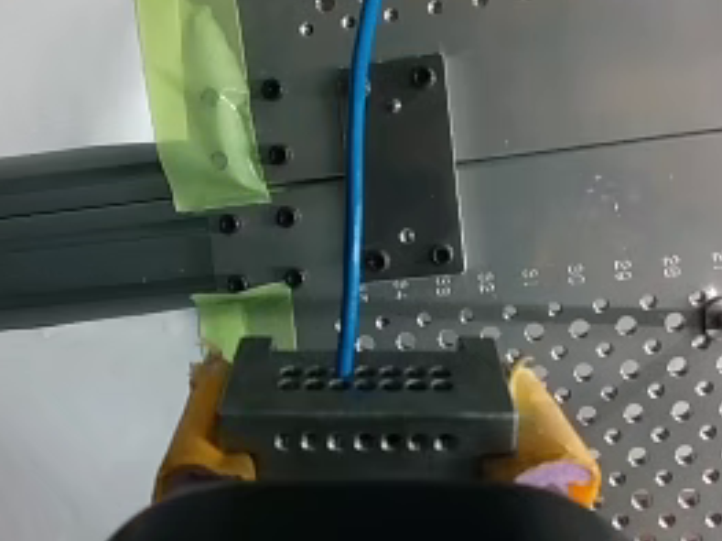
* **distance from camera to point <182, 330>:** 41.5cm
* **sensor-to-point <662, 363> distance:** 36.9cm
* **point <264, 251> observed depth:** 40.1cm
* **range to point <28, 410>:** 43.8cm
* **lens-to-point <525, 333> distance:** 38.1cm
